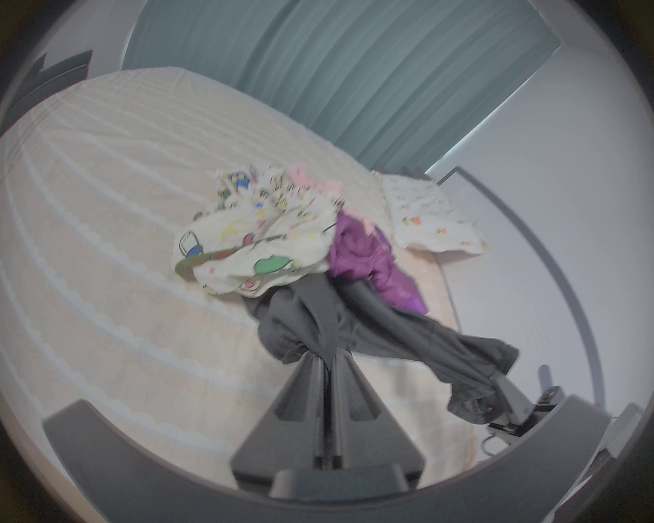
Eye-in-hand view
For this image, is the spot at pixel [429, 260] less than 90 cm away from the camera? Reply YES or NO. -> YES
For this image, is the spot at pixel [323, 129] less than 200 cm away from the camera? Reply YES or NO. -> YES
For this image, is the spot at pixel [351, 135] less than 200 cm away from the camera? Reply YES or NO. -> YES
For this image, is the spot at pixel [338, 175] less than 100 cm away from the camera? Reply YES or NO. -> YES
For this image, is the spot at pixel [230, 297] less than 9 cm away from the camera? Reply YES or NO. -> NO
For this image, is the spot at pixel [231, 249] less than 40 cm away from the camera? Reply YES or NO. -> YES
